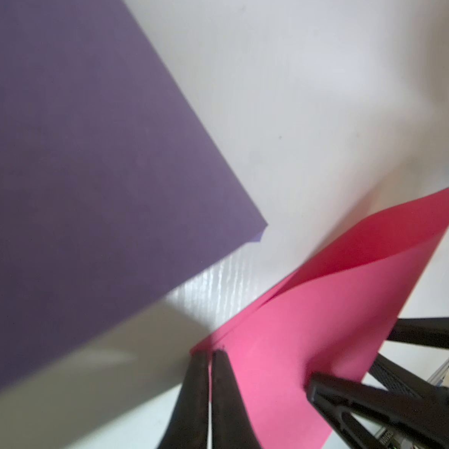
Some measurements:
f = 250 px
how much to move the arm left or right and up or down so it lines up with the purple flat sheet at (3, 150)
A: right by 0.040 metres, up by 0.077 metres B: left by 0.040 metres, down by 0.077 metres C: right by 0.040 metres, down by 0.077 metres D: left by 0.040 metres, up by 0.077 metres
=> D
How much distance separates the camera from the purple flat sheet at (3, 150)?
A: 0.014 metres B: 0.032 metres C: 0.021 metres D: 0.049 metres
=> D
